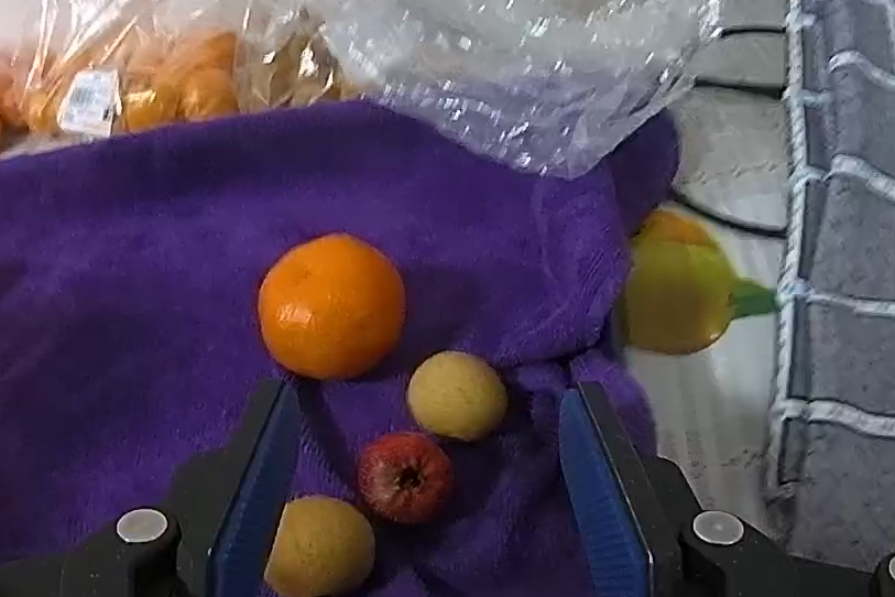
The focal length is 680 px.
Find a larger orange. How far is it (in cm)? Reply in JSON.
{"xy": [331, 304], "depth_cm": 18.2}
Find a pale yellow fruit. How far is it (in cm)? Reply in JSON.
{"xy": [458, 392], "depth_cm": 16.6}
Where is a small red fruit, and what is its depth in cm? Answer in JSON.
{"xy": [406, 475], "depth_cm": 15.2}
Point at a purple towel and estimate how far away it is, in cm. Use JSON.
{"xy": [153, 225], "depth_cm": 28.2}
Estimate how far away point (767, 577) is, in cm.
6.3
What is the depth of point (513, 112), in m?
0.23
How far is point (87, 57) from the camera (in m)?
0.38
